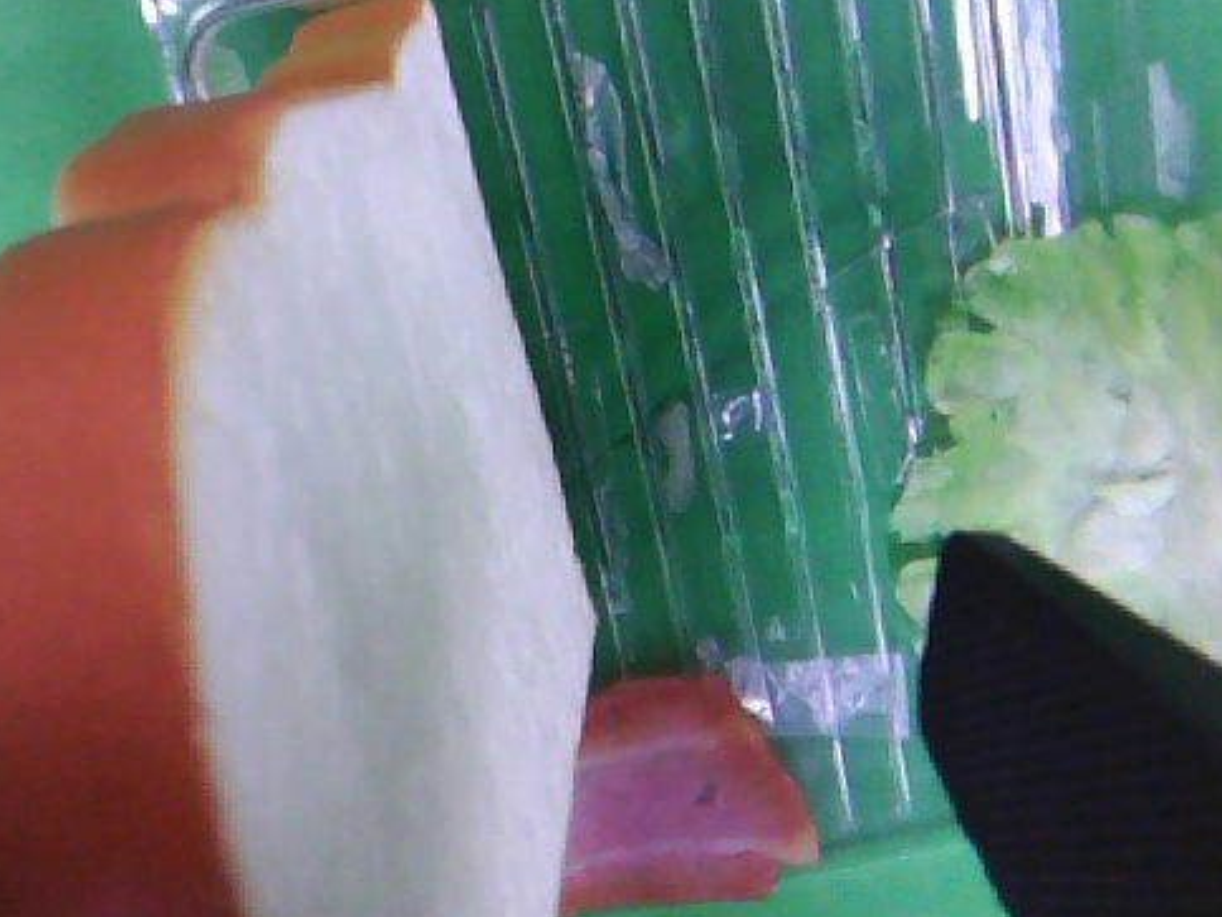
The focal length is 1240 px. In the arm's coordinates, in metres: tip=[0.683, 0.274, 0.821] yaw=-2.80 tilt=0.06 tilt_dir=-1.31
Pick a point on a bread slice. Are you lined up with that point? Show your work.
Bread slice: at (258, 620)
Where the gripper would land: (457, 592)
Gap right in the image ≈ -0.014 m
Gap up in the image ≈ 0.022 m (measured parallel to the ground, though from here the point appears below the landing spot)
Image right, in the arm's axes = (cos(yaw), sin(yaw)) = (cos(-2.80), sin(-2.80)) = (-0.942, -0.335)
Image up, in the arm's axes = (-sin(yaw), cos(yaw)) = (0.335, -0.942)
Move = gap right × image right + gap up × image up = -0.014 × (-0.942, -0.335) + 0.022 × (0.335, -0.942) = (0.021, -0.016) m
Target = tip + move = (0.683, 0.274) + (0.021, -0.016) = (0.704, 0.258) m
Length of the move = √(0.021² + (-0.016)²) = 0.026 m
Lined up (within 0.02 m)? 0.026 ≥ 0.02, so no
